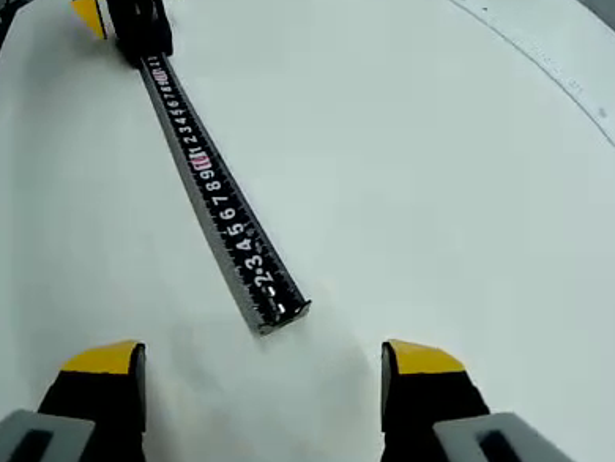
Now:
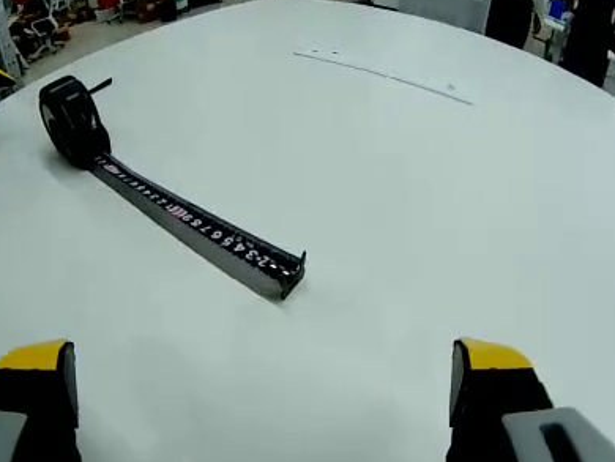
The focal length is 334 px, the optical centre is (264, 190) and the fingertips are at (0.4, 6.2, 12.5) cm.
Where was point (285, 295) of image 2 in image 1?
[271, 333]
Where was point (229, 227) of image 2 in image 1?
[246, 210]
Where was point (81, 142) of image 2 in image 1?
[134, 37]
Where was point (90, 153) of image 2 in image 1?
[144, 51]
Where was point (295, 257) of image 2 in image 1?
[300, 297]
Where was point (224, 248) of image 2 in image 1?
[226, 239]
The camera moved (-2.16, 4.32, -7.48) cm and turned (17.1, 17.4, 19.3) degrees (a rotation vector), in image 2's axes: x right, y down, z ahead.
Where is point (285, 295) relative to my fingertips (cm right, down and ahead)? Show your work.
Same point in image 1: (271, 333)
Lens distortion: small
Corrected for the turn = (271, 333) rotated by (-17.1, -17.4, -19.3) degrees = (238, 481)
Parallax in y = 481 − 295 = 186 px
Pixels from centre = 481 − 190 = 291 px
Depth = (focal length × move down − pixels from centre × move ahead) ÷ parallax = (334 × 4.32 − 291 × (-7.48)) ÷ 186 = (1442.88 − (-2176.68)) ÷ 186 = 3619.56 ÷ 186 = 19.5 cm
Right of the camera ≈ 1.3 cm
Down from the camera ≈ 6.3 cm
Offset = (right, down, depth) − fingertips = (1.3, 6.3, 19.5) − (0.4, 6.2, 12.5) = (0.9, 0.1, 7.0) cm
Is that point where the fingertips would close? no
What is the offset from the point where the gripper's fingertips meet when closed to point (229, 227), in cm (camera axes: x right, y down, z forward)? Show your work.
Same point in image 1: (246, 210)
Lens distortion: small
Corrected for the turn = (246, 210) rotated by (-17.1, -17.4, -19.3) degrees = (163, 343)
Parallax in y = 343 − 227 = 116 px
Pixels from centre = 343 − 190 = 153 px
Depth = (focal length × move down − pixels from centre × move ahead) ÷ parallax = (334 × 4.32 − 153 × (-7.48)) ÷ 116 = (1442.88 − (-1144.44)) ÷ 116 = 2587.32 ÷ 116 = 22.3 cm
Right of the camera = (x − centre x) × depth ÷ focal length = (229 − 264) × 22.3 ÷ 334 = -2.3 cm
Down from the camera = (y − centre y) × depth ÷ focal length = (227 − 190) × 22.3 ÷ 334 = 2.5 cm
Offset = (right, down, depth) − fingertips = (-2.3, 2.5, 22.3) − (0.4, 6.2, 12.5) = (-2.7, -3.7, 9.8) cm
Is that point where the fingertips would close? no
